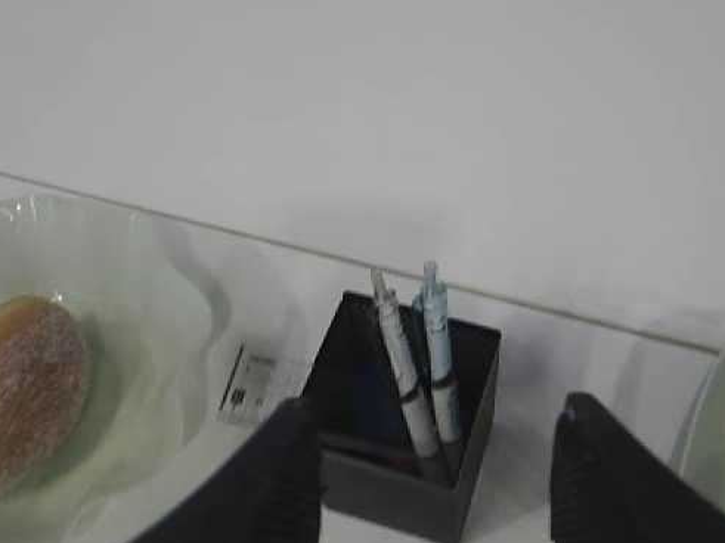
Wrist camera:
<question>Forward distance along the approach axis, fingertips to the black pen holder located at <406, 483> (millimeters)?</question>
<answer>about 123 mm</answer>
